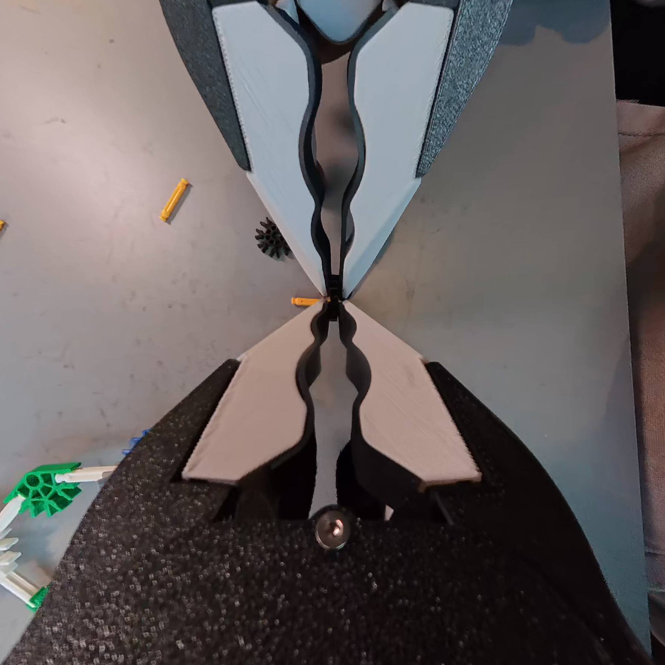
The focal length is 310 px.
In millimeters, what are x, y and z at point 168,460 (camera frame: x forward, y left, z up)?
(68, 36, -28)

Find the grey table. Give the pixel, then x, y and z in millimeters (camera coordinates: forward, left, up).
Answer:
(506,326), at (162, -94, 3)

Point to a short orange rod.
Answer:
(307, 301)

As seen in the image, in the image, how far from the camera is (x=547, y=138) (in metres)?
0.167

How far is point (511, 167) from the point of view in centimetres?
16.7

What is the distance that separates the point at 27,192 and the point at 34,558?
0.650ft

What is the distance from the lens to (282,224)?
12.6 cm

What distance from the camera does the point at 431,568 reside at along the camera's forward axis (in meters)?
0.047

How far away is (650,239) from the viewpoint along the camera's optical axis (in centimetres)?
16.8

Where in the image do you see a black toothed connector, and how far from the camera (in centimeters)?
(272, 240), 16.7 centimeters

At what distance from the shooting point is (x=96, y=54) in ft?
0.591

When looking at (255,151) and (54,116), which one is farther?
(54,116)

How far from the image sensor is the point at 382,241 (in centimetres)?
12.9

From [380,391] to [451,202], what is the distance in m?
0.131

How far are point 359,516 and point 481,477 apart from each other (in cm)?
11.8

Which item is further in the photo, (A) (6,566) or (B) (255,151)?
(A) (6,566)

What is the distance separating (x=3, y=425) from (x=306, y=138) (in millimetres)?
214

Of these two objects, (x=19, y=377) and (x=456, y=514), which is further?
(x=19, y=377)

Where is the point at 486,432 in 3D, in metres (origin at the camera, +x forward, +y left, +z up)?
(0.073, -0.038, -0.024)

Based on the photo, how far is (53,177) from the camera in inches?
6.95
